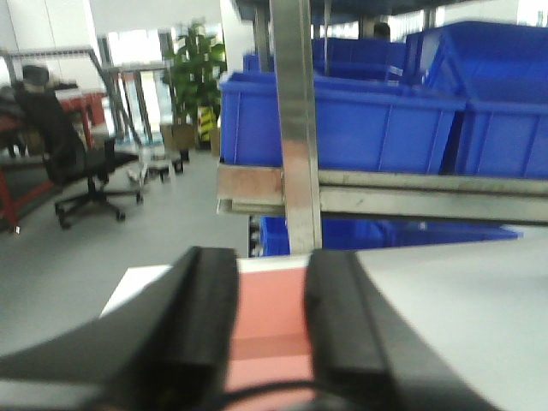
(1) What is the distance between the camera and the spot at x=127, y=365?
Solution: Approx. 64mm.
(2) Estimate the distance between the camera and the spot at x=463, y=189.
Solution: Approx. 829mm.
(3) Determine whether the spot at x=77, y=271 or the spot at x=485, y=76 is closer to the camera.
Solution: The spot at x=485, y=76.
(4) camera to the spot at x=413, y=139 distance pls
Solution: Approx. 816mm.
(5) If I'm looking through this camera, how far away is the spot at x=20, y=280?
Solution: Approx. 2376mm.
(6) camera to the spot at x=378, y=101 distance pls
Solution: Approx. 789mm.
